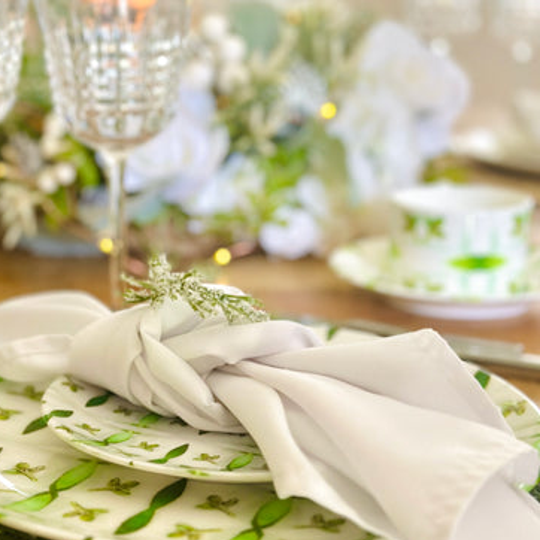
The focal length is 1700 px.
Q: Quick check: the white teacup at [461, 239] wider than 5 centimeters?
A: Yes.
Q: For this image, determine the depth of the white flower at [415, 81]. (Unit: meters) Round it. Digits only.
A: 1.15
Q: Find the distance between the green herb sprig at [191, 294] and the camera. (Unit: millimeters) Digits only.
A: 690
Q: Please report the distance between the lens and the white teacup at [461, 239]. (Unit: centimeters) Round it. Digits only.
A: 97
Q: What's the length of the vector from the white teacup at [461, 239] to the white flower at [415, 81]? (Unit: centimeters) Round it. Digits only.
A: 21
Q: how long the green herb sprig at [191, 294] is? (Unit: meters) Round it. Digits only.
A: 0.06
